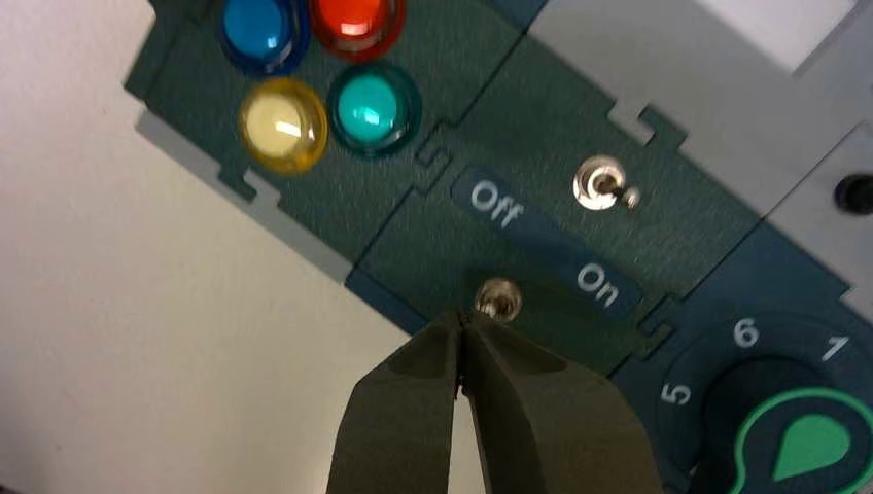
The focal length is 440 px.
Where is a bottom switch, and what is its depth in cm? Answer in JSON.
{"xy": [498, 300], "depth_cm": 16.1}
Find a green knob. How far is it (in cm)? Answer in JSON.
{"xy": [807, 442], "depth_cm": 13.7}
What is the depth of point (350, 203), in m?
0.162
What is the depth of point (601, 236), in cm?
15.3
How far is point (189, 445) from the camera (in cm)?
30.5
